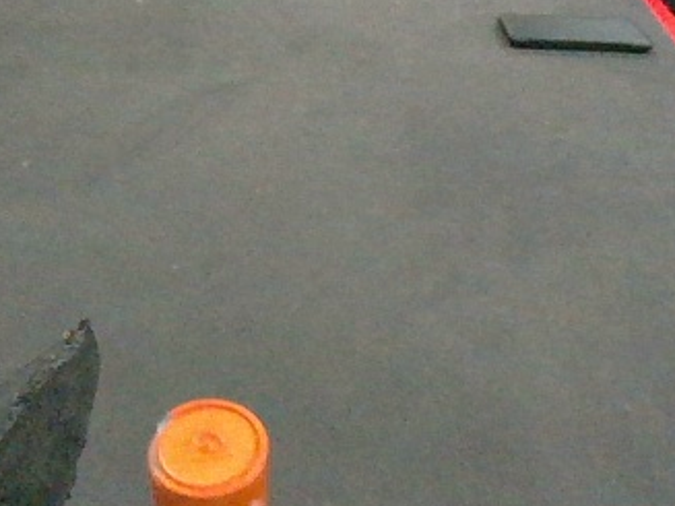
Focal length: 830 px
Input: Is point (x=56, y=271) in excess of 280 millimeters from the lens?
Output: Yes
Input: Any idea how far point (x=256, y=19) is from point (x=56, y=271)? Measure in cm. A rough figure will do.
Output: 51 centimeters
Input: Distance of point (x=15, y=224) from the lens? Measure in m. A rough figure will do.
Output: 0.57 meters
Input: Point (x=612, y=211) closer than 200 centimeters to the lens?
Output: Yes
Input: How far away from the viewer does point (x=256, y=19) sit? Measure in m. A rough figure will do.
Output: 0.95 meters
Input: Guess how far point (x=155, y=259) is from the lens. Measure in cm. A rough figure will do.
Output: 55 centimeters
